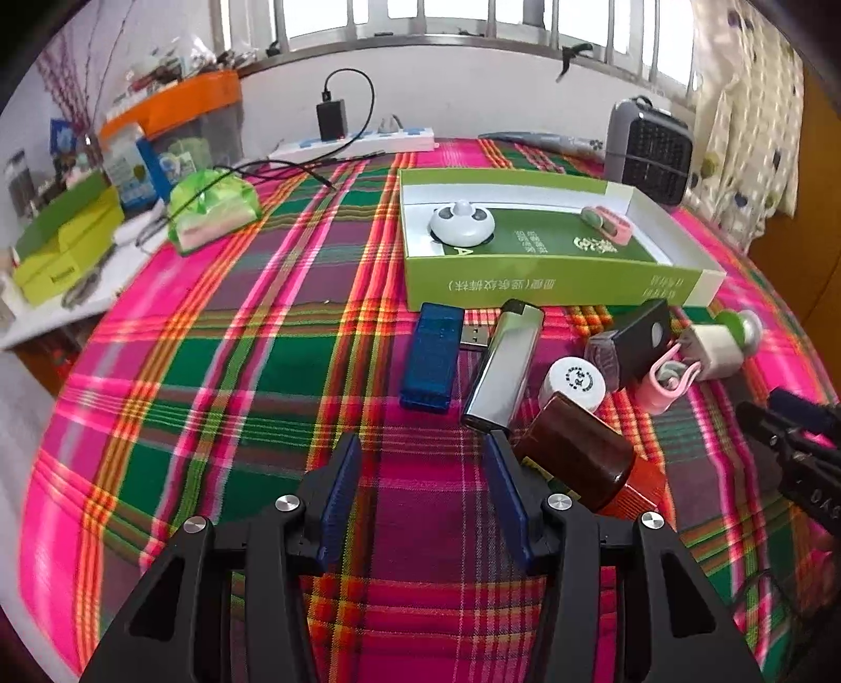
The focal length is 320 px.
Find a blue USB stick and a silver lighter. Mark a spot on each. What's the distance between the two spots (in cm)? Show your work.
Blue USB stick: pixel (433, 354), depth ≈ 13.8 cm
Silver lighter: pixel (498, 390), depth ≈ 13.2 cm
Difference across the image ≈ 3.1 cm
Depth difference = 13.8 - 13.2 = 0.6 cm
Straight-line distance = sqrt(difference across the image^2 + depth difference^2) = sqrt(3.1^2 + 0.6^2) = 3.2 cm
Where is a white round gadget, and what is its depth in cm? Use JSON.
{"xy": [462, 224], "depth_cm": 20.7}
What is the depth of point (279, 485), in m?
0.116
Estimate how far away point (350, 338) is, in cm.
16.5
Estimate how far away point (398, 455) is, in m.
0.124
